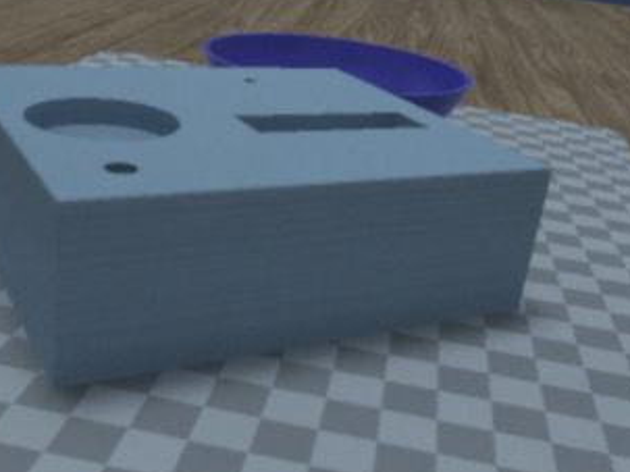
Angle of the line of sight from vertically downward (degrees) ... 68
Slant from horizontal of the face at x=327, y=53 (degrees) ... 65
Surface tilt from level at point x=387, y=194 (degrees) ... 90
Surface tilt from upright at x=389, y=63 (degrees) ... 25
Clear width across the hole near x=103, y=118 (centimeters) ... 4.4
